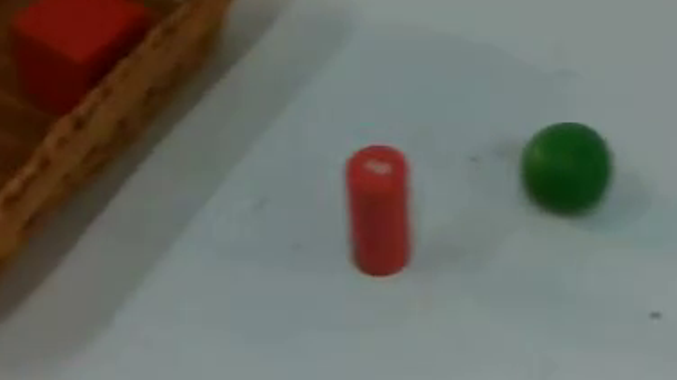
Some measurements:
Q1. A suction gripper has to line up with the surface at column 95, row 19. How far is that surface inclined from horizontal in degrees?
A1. 2

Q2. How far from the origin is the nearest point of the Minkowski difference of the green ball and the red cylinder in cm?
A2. 6.4

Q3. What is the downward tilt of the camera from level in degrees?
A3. 44

